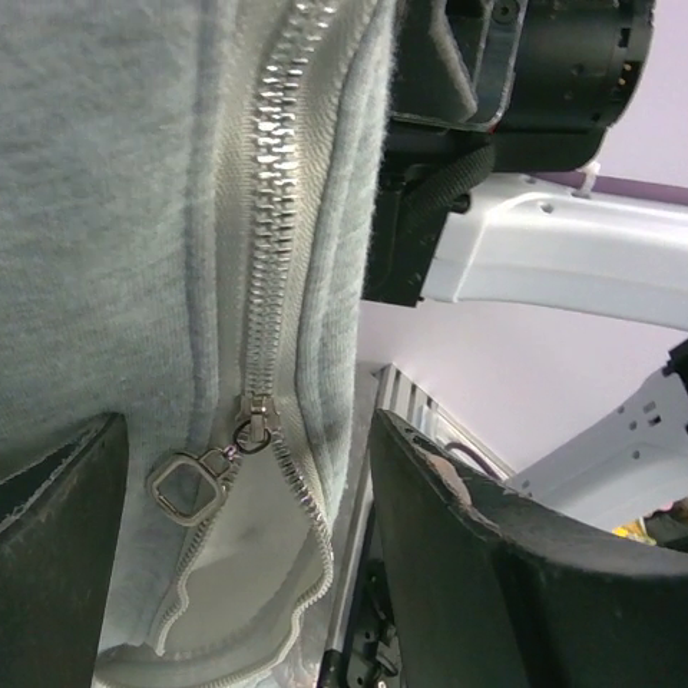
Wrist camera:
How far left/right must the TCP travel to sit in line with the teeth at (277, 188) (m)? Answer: right 0.006 meters
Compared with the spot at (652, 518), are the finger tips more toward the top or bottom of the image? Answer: top
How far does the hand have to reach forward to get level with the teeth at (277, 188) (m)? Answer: 0.005 meters
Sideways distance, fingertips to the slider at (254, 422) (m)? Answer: right 0.002 meters
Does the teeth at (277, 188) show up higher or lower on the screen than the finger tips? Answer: higher
